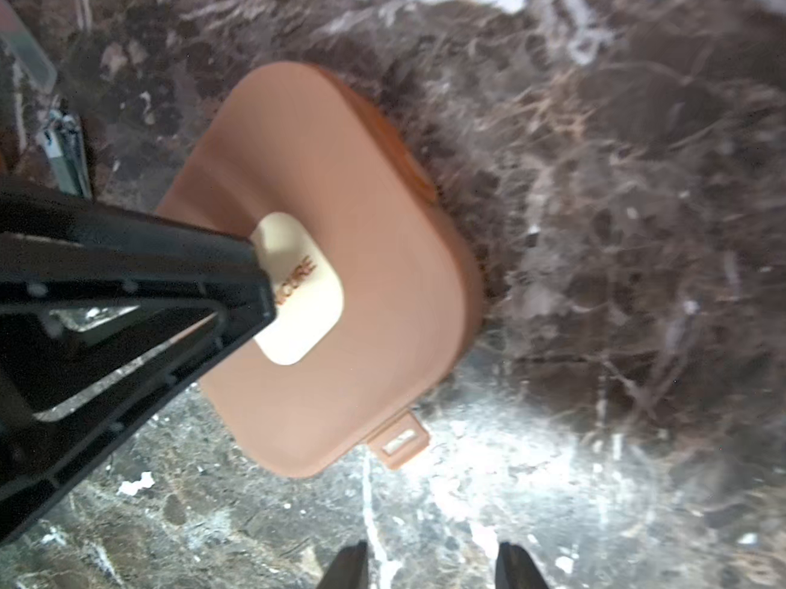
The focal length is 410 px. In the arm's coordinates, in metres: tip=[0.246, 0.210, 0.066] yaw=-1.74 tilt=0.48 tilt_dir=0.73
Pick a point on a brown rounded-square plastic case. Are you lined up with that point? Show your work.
Brown rounded-square plastic case: pixel (300, 150)
Where the gripper would land: (490, 457)
Offset right in the image ≈ -0.054 m
Offset up in the image ≈ 0.096 m
Image right, in the arm's axes = (cos(yaw), sin(yaw)) = (cos(-1.74), sin(-1.74)) = (-0.168, -0.986)
Image up, in the arm's axes = (-sin(yaw), cos(yaw)) = (0.986, -0.168)
Move = offset right × image right + offset up × image up = -0.054 × (-0.168, -0.986) + 0.096 × (0.986, -0.168) = (0.104, 0.037) m
New position = tip + move = (0.246, 0.210) + (0.104, 0.037) = (0.350, 0.247) m
Distance to move = √(0.104² + 0.037²) = 0.110 m
Lined up (within 0.02 m)? 0.110 ≥ 0.02, so no
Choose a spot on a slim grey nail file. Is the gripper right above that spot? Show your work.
Slim grey nail file: pixel (7, 22)
Where the gripper would land: (490, 457)
Offset right in the image ≈ -0.235 m
Offset up in the image ≈ 0.168 m
Image right, in the arm's axes = (cos(yaw), sin(yaw)) = (cos(-1.74), sin(-1.74)) = (-0.168, -0.986)
Image up, in the arm's axes = (-sin(yaw), cos(yaw)) = (0.986, -0.168)
Move = offset right × image right + offset up × image up = -0.235 × (-0.168, -0.986) + 0.168 × (0.986, -0.168) = (0.205, 0.203) m
New position = tip + move = (0.246, 0.210) + (0.205, 0.203) = (0.451, 0.413) m
Distance to move = √(0.205² + 0.203²) = 0.289 m
Lined up (within 0.02 m)? 0.289 ≥ 0.02, so no
